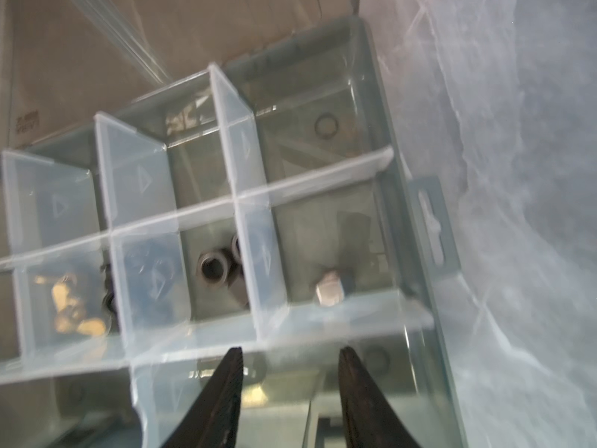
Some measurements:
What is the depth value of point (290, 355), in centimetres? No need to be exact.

It's about 17 cm away.

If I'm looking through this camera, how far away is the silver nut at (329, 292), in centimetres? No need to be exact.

14 cm or so.

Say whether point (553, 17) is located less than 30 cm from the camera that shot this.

Yes

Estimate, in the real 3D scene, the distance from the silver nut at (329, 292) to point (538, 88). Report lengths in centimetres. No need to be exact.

About 16 cm apart.

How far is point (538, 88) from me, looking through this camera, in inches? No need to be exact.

Point (538, 88) sits about 6 in away.

